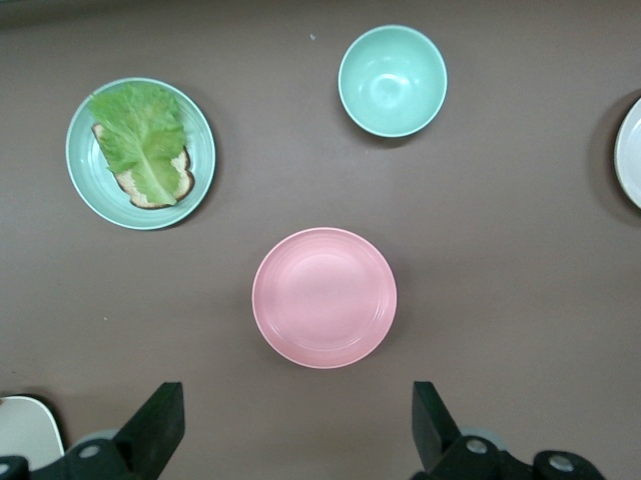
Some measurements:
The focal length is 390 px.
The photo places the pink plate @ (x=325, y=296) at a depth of 55.4 cm.
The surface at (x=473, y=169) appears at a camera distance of 53.9 cm.
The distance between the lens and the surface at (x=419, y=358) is 56.4 cm.
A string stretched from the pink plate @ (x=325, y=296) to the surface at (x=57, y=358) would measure 40.5 cm.
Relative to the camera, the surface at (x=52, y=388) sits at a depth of 57.0 cm.
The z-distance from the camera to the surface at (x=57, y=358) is 56.6 cm.
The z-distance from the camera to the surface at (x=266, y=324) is 54.3 cm.
